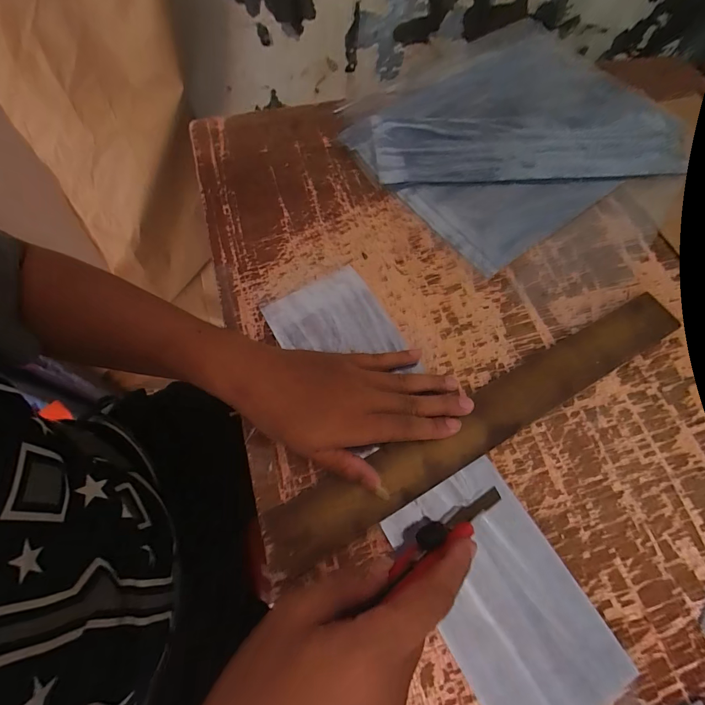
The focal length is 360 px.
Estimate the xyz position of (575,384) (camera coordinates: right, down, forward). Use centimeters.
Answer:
(20.4, 3.0, 33.0)

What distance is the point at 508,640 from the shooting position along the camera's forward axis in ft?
0.829

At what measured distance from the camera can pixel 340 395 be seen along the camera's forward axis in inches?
10.88

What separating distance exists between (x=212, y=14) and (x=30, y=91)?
0.362 metres

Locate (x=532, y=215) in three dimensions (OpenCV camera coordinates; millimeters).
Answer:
(208, -159, 417)

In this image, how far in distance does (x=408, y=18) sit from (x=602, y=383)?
82.5cm

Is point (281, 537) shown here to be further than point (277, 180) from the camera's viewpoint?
No

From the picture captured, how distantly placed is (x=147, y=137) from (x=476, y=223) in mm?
698

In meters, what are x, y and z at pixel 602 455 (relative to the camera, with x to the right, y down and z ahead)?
(0.219, 0.091, 0.317)

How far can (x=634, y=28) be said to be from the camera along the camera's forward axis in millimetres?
891

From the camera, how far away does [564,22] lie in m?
0.837

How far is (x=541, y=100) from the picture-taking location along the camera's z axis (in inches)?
18.34

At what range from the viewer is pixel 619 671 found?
0.249 metres

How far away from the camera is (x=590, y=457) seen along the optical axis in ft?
1.034

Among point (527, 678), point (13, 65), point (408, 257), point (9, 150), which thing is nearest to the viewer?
point (527, 678)

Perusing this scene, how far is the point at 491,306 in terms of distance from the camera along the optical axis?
1.226 feet

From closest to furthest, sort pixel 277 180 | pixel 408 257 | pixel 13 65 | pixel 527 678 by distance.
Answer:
pixel 527 678 → pixel 408 257 → pixel 277 180 → pixel 13 65

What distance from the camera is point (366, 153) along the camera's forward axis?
0.440 m

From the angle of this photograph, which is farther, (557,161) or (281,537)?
(557,161)

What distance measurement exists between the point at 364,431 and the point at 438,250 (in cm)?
22.6

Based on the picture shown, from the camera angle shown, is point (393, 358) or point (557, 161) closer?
point (393, 358)

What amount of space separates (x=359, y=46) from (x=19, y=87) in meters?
0.631

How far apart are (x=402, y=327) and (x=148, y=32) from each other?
0.684 meters
